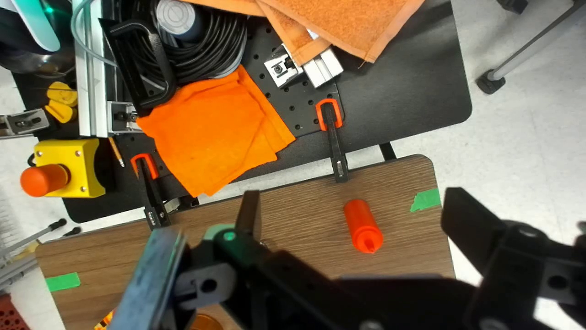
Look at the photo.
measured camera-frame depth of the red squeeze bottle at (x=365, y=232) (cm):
38.1
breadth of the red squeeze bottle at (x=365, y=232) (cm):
3.3
